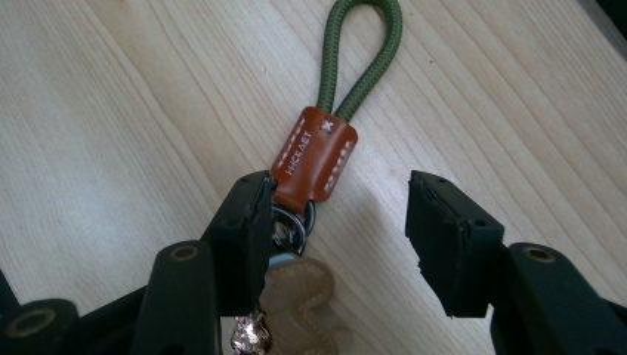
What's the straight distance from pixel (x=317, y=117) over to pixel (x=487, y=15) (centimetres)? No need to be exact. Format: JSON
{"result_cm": 9}
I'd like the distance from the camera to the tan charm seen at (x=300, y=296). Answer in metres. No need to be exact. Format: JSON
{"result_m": 0.12}
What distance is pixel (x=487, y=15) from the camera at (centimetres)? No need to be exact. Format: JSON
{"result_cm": 14}
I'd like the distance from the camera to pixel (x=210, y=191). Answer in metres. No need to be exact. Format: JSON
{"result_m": 0.13}
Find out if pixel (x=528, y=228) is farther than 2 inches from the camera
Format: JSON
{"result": true}
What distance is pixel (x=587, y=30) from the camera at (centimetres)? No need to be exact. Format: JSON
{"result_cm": 14}
